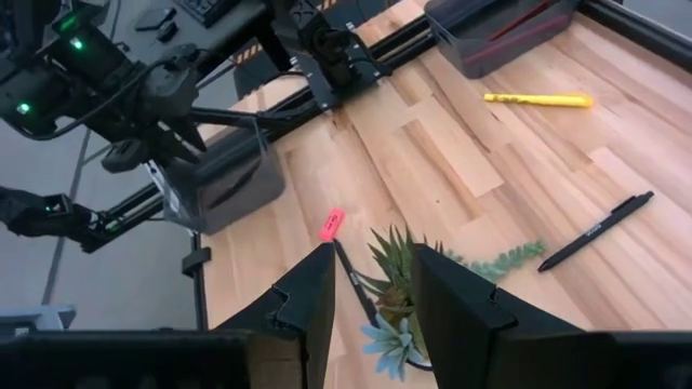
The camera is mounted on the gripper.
Prompt: If you measured straight from pixel (23,182) to pixel (660,296) with a ruler, what would you get, in centimeters?
Response: about 425.5 cm

Prompt: Depth reading at pixel (82,219), in centimeters?
Response: about 69.6 cm

Prompt: From the camera, how far is pixel (119,287), in centimeters?
Response: about 188.0 cm

Prompt: What's the 3D distance pixel (82,219) to pixel (119,287), in centimeters?
Response: about 144.0 cm

Prompt: Guess how far pixel (186,217) is from the lens. In centimeters, please.
Response: about 59.3 cm

Prompt: Say which is nearer to the lens: pixel (306,86) or pixel (169,90).
Response: pixel (169,90)

